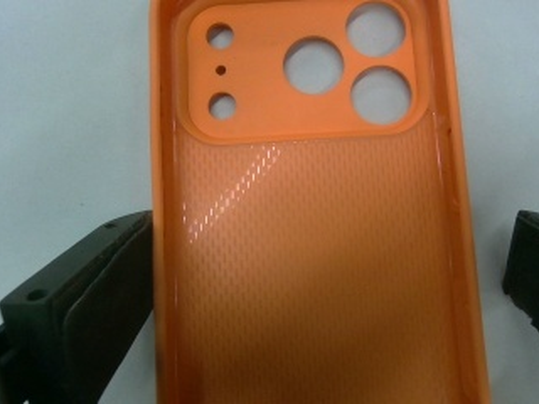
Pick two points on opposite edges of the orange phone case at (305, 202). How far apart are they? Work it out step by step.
Actual span ≈ 7.4 cm
Endpoints: (154, 202), (467, 202)
Apparent span = 467 − 154 = 313 px
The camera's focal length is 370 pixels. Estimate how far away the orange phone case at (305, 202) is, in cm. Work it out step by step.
Distance from the camera = focal length × actual span / apparent span = 370 × 7.4 / 313 = 8.7 cm
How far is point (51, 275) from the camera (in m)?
0.061
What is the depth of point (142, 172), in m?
0.103
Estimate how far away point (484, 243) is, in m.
0.099
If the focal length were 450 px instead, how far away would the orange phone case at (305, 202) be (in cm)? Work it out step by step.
Distance from the camera = focal length × actual span / apparent span = 450 × 7.4 / 313 = 10.6 cm
